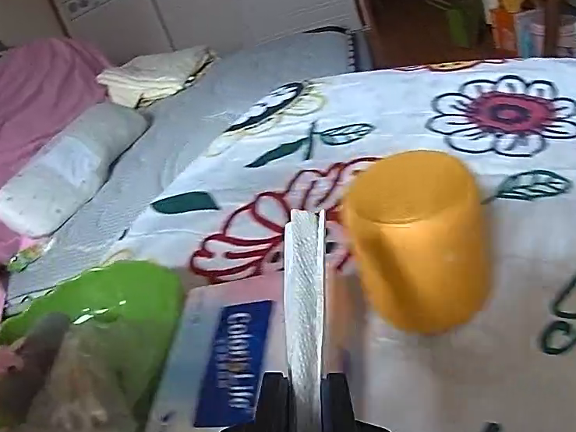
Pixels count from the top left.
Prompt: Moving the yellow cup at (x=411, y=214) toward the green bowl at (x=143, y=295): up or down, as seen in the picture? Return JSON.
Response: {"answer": "down"}

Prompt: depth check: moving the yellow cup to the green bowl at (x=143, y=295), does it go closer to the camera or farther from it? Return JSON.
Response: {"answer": "farther"}

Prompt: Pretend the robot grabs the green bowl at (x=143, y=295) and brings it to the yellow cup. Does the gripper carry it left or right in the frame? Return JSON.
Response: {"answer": "right"}

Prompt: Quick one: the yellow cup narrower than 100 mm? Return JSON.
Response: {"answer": true}

